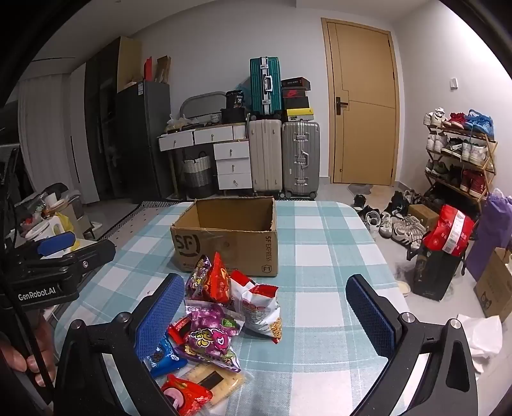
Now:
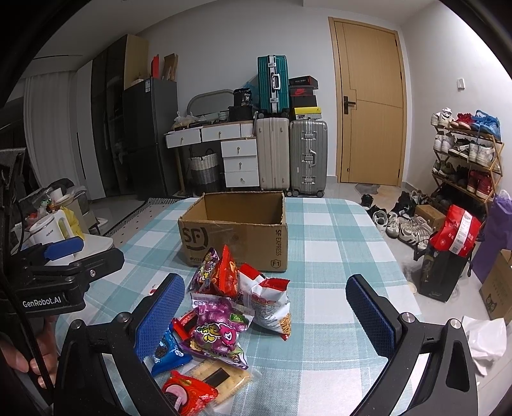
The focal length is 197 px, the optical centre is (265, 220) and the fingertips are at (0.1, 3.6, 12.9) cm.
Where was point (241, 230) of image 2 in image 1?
[232, 237]
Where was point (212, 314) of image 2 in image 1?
[204, 320]
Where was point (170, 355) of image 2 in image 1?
[166, 360]
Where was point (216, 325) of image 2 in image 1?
[208, 330]
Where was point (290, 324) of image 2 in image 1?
[280, 328]
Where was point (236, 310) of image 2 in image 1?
[228, 316]
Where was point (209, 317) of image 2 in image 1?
[202, 322]
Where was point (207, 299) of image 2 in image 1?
[200, 305]
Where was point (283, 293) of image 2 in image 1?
[272, 299]
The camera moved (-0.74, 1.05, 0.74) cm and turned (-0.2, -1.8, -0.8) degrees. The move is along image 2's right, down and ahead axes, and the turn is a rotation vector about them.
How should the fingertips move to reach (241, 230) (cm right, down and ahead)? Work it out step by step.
Match in image 1: (232, 237)
Lens distortion: small
With the camera's turn undone = (232, 237) rotated by (0.2, 1.8, 0.8) degrees = (238, 236)
Shift in y = 236 - 230 = 6 px, too small to triangulate
Depth ≈ 35.2 cm
Right of the camera = (x - centre x) · depth / focal length = (241 - 265) · 35.2 / 197 = -4.3 cm
Down from the camera = (y - centre y) · depth / focal length = (230 - 220) · 35.2 / 197 = 1.8 cm
Offset = (right, down, depth) - fingertips = (-4.3, 1.8, 35.2) - (0.1, 3.6, 12.9) = (-4.4, -1.8, 22.3) cm
Is that point where the fingertips would close? no
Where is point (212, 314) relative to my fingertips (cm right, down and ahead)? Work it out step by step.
Match in image 1: (204, 320)
Lens distortion: too large to triangulate
Depth ≈ 23.7 cm
Right of the camera ≈ -7.1 cm
Down from the camera ≈ 12.6 cm
Offset = (right, down, depth) - fingertips = (-7.1, 12.6, 23.7) - (0.1, 3.6, 12.9) = (-7.2, 9.0, 10.8) cm
Is that point where the fingertips would close? no
